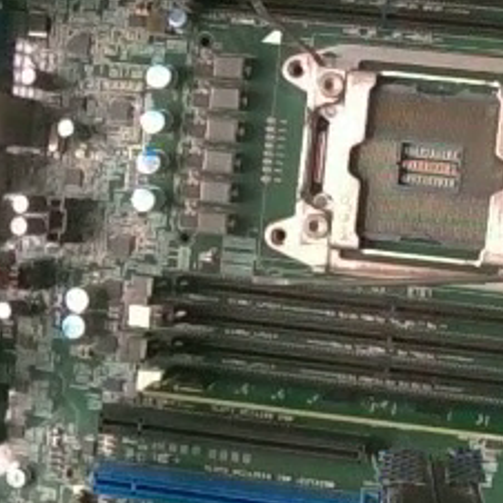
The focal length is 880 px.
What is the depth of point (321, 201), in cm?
29.1
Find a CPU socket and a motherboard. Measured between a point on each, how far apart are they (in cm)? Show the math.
CPU socket: at (430, 156), depth ≈ 28.8 cm
Motherboard: at (375, 179), depth ≈ 28.9 cm
Gap in the image plane ≈ 2.0 cm
Depth gap = 28.9 − 28.8 = 0.1 cm
Distance = √(gap in the image plane² + depth gap²) = √(2.0² + 0.1²) = 2.0 cm
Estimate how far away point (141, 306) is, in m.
0.279
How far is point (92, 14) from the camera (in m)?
0.299
